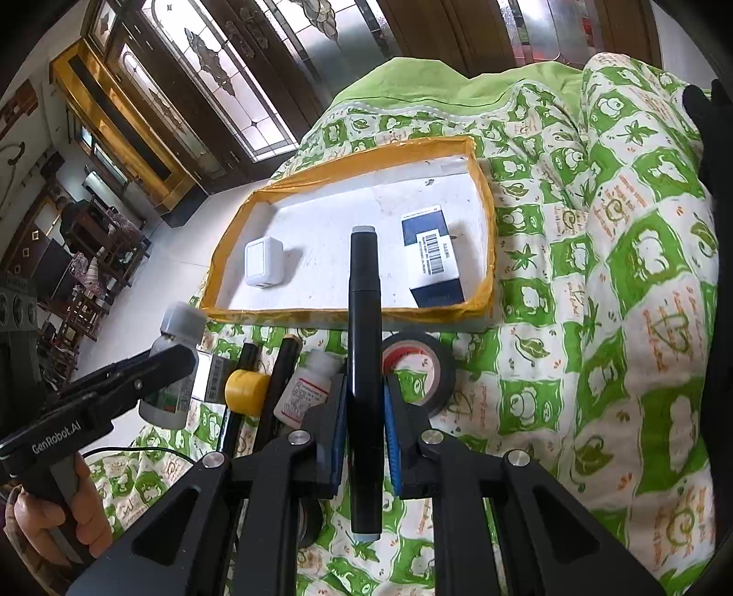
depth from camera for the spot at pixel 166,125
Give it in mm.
1597 mm
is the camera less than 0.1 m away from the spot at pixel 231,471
yes
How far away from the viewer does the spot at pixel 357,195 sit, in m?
0.319 m
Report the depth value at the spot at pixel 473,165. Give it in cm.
21.9 cm
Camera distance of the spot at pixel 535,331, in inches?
6.7 in
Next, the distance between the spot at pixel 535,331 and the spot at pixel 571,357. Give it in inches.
1.3 in
